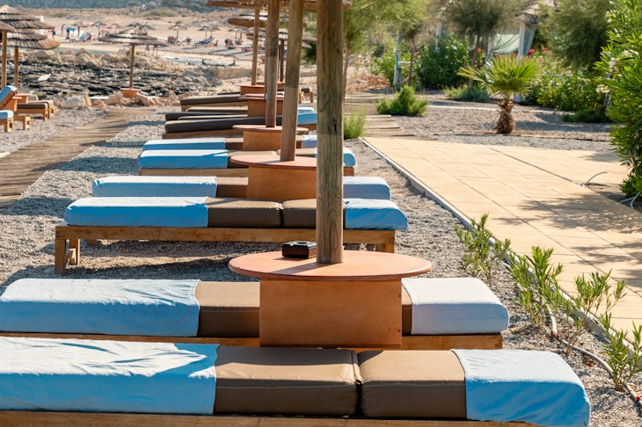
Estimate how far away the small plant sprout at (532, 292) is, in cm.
513.7
